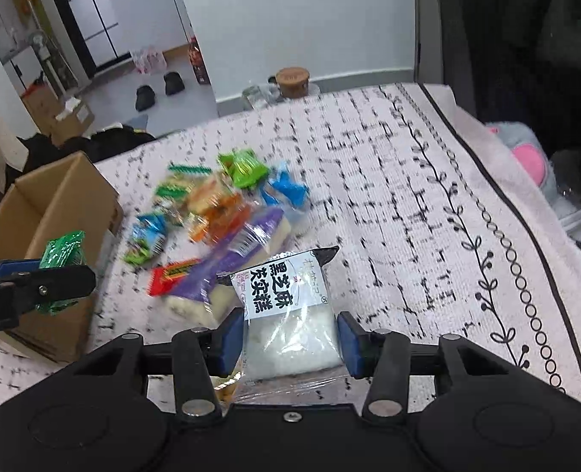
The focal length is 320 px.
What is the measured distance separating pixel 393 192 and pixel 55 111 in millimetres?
2173

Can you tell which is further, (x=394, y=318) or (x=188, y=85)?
(x=188, y=85)

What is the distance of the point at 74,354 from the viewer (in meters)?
0.23

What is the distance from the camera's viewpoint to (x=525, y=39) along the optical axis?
7.65 inches

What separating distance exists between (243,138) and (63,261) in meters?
0.28

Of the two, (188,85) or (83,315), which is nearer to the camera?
(83,315)

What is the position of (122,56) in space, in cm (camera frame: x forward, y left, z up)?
(241.2, 162.4, 174.0)

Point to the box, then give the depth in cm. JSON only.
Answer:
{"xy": [62, 209], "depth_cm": 24.7}

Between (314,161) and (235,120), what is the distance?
0.16m

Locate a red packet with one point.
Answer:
(173, 274)

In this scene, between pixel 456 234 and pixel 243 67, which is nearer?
pixel 456 234

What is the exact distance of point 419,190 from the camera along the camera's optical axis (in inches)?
10.78

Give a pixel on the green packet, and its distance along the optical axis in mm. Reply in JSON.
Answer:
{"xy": [62, 250], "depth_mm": 151}

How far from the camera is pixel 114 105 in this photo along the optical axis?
1816 mm

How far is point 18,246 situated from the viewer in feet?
1.01

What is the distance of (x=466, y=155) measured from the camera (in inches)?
11.29

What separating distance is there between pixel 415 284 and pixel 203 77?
172.6 cm

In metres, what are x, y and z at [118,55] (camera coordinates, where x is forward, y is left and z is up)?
(2.410, 1.674, 1.761)

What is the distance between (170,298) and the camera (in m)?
0.21

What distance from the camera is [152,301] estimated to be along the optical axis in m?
0.27
